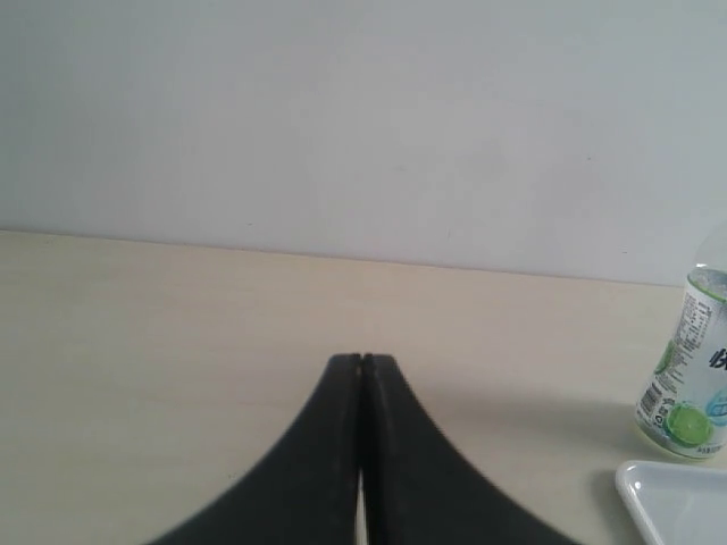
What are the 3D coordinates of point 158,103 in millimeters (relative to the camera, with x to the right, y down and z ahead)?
(-225, -160, 625)

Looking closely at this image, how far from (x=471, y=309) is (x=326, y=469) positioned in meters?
0.575

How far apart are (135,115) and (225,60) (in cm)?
12.0

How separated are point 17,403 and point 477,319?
16.90 inches

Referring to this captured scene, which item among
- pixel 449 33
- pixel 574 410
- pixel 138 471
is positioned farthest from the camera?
pixel 449 33

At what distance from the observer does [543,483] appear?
40.2cm

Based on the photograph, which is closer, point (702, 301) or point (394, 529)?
point (394, 529)

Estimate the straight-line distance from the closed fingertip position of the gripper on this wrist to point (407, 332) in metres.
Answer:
0.455

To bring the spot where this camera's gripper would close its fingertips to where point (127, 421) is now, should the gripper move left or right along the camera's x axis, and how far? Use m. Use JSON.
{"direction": "left", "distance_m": 0.169}

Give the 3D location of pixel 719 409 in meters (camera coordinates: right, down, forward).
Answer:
(0.275, 0.124, 0.433)

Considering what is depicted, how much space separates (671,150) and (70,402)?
68.1cm

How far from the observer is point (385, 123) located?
2.119 ft

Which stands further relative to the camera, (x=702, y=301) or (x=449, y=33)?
(x=449, y=33)

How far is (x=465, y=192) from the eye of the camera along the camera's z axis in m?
0.690

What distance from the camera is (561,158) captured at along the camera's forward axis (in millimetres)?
675

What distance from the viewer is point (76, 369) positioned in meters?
0.451

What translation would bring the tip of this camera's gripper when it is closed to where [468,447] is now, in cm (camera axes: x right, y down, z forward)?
(7.9, 11.9, 30.4)

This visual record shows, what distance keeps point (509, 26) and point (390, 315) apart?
0.335 m

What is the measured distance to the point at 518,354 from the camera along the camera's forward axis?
556 millimetres

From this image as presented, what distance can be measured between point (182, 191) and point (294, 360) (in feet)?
0.947

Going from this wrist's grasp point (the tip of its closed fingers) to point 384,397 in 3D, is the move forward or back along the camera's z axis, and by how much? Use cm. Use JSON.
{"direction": "back", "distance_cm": 2.4}

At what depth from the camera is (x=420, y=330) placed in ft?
1.886

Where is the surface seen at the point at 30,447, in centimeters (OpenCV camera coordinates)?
(-21.8, 13.2, 37.2)

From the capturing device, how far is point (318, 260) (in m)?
0.703

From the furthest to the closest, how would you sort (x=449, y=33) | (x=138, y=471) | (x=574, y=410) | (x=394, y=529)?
(x=449, y=33) → (x=574, y=410) → (x=138, y=471) → (x=394, y=529)

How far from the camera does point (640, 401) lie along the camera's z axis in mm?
475

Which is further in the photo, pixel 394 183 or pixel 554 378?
pixel 394 183
